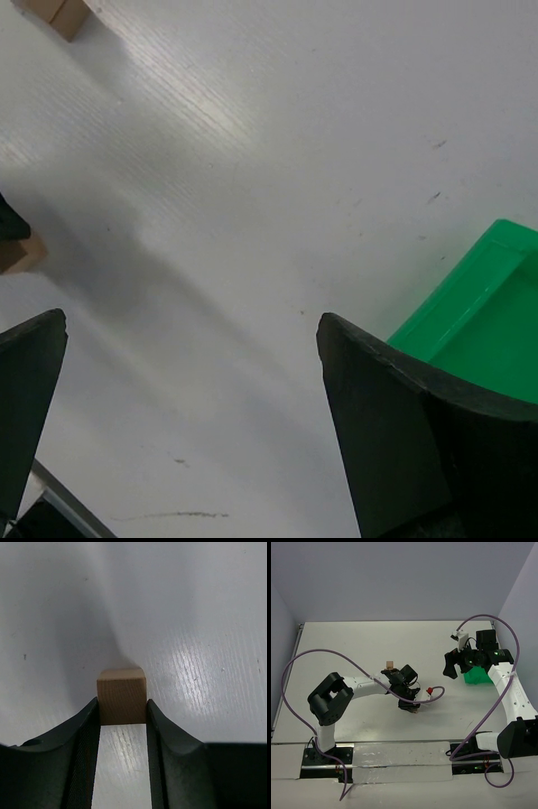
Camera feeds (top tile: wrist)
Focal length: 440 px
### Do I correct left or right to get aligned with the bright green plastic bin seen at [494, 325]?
right

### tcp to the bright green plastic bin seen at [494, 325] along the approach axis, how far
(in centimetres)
~8.4 centimetres

